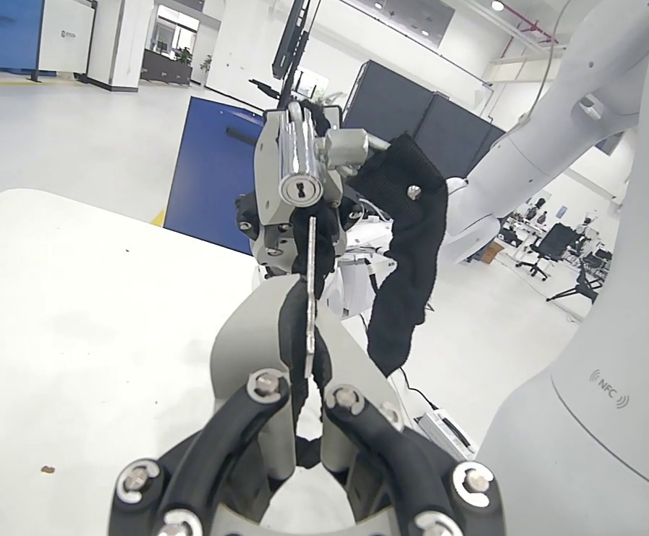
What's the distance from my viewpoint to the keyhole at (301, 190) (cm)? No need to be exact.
Around 17cm.
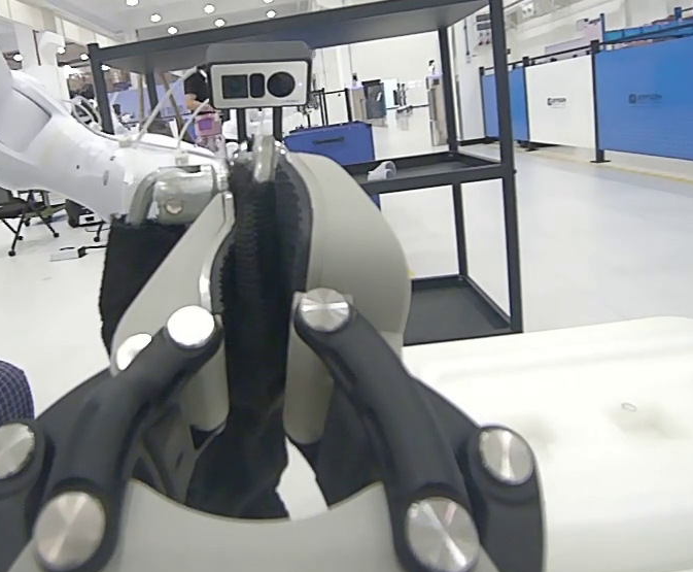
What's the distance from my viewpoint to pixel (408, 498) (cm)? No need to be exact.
Around 7cm.
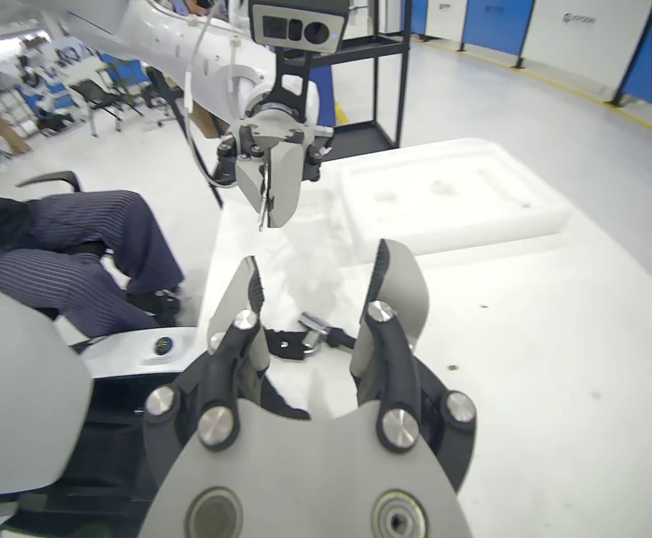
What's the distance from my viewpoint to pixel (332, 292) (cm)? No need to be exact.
Around 33cm.
